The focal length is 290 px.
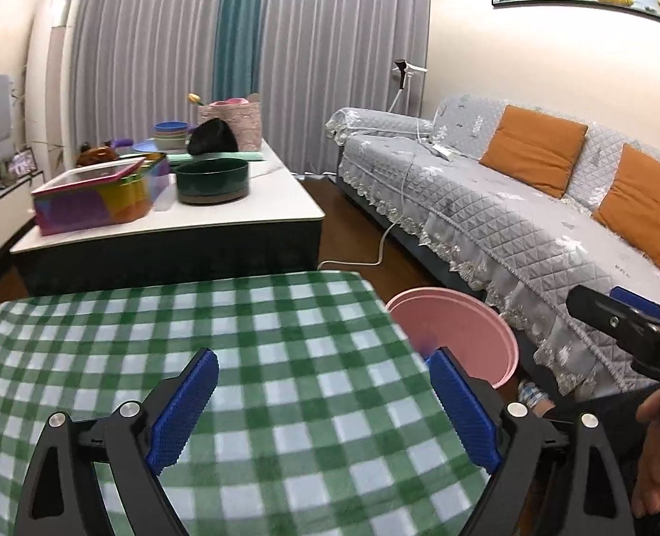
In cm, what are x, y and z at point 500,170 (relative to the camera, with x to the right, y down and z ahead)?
(81.5, -46.8, 115.9)

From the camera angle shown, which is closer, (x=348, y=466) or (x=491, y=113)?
(x=348, y=466)

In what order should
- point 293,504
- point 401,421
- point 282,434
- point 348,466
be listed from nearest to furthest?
point 293,504
point 348,466
point 282,434
point 401,421

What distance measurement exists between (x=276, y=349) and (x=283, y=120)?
213.6cm

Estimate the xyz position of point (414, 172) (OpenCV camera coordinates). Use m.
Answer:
(0.323, -0.365, 1.033)

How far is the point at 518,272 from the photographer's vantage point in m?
0.63

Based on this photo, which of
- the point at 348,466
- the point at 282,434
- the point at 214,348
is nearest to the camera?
the point at 348,466

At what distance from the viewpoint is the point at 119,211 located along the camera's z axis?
36.5 centimetres

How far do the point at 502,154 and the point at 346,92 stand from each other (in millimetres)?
1426

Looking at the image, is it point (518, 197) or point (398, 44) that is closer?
point (518, 197)

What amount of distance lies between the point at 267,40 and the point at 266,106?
21.72 inches

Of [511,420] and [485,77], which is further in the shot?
[485,77]

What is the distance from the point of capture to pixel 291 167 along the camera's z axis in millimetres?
2277

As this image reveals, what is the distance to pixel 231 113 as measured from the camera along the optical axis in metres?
0.79

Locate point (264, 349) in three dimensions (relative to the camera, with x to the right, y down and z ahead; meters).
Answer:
(-0.079, 0.099, 0.335)

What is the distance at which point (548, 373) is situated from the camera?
538 mm

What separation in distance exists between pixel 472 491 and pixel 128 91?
2.59 m

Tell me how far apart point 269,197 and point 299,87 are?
189.9cm

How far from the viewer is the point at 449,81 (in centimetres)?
173.5

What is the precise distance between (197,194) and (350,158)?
1333mm

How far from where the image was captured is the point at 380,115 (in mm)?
1679

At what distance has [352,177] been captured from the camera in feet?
5.28

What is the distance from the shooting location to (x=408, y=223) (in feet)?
3.65
